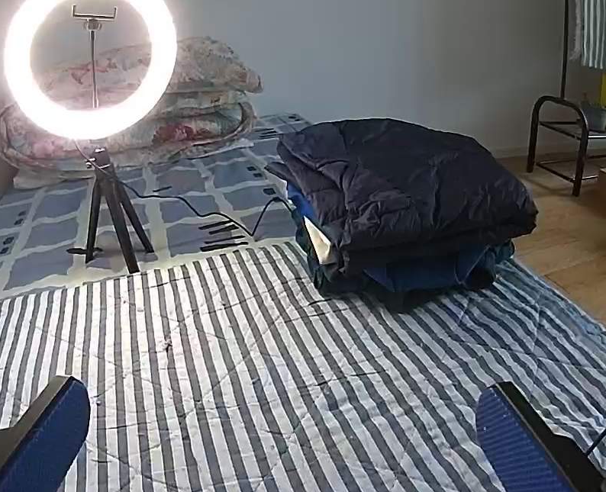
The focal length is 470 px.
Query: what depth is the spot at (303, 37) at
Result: 1.66 m
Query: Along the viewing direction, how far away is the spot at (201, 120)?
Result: 1.23 m
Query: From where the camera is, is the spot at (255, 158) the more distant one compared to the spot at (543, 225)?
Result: no
